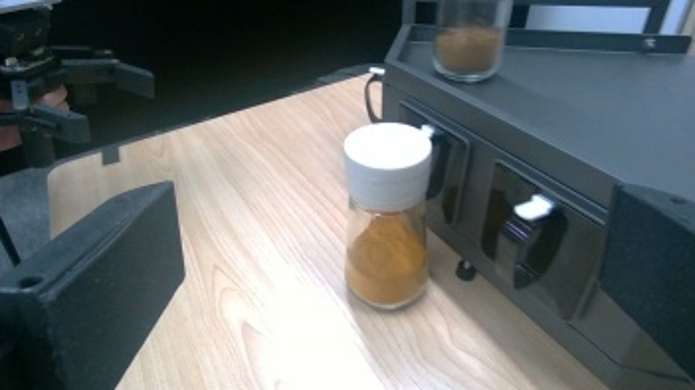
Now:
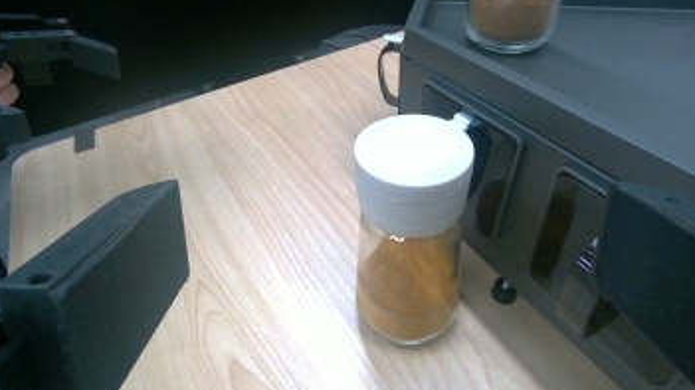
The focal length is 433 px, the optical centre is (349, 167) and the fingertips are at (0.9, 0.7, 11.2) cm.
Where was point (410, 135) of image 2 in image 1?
[387, 135]
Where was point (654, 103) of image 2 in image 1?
[575, 119]
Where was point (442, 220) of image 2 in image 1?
[411, 196]
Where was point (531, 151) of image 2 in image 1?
[477, 151]
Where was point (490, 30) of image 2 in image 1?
[450, 64]
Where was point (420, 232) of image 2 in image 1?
[394, 206]
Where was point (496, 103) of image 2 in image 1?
[452, 117]
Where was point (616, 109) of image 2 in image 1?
[546, 123]
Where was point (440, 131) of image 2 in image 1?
[410, 133]
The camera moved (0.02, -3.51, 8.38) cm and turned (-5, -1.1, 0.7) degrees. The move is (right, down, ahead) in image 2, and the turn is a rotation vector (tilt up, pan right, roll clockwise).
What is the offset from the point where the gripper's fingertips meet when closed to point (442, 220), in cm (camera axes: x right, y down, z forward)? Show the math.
Match in image 1: (411, 196)
Lens distortion: small
Corrected for the turn = (411, 196) rotated by (5, 1.1, -0.7) degrees = (420, 157)
Disparity in y = 157 - 220 = -63 px
Pixels from centre = 157 - 167 = -10 px
Depth = (focal length * move down - pixels from centre * move ahead) / disparity = (433 * (-3.51) - (-10) * 8.38) / (-63) = (-1519.83 - (-83.8)) / (-63) = -1436.03 / (-63) = 22.8 cm
Right of the camera = (x - centre x) * depth / focal length = (442 - 349) * 22.8 / 433 = 4.9 cm
Down from the camera = (y - centre y) * depth / focal length = (220 - 167) * 22.8 / 433 = 2.8 cm
From the fingertips = (right, down, depth) - fingertips = (4.9, 2.8, 22.8) - (0.9, 0.7, 11.2) = (4.0, 2.1, 11.6) cm
Between the fingers? no
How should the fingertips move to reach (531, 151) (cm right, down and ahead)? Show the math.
Match in image 1: (477, 151)
Lens distortion: small
Corrected for the turn = (477, 151) rotated by (5, 1.1, -0.7) degrees = (487, 111)
Disparity in x = 487 - 531 = -44 px
Pixels from centre = 487 - 349 = 138 px
Depth = (focal length * move right - pixels from centre * move ahead) / disparity = (433 * 0.02 - 138 * 8.38) / (-44) = (8.66 - 1156.44) / (-44) = -1147.78 / (-44) = 26.1 cm
Right of the camera = (x - centre x) * depth / focal length = (531 - 349) * 26.1 / 433 = 11.0 cm
Down from the camera = (y - centre y) * depth / focal length = (151 - 167) * 26.1 / 433 = -1.0 cm
From the fingertips = (right, down, depth) - fingertips = (11.0, -1.0, 26.1) - (0.9, 0.7, 11.2) = (10.1, -1.7, 14.9) cm
Between the fingers? no
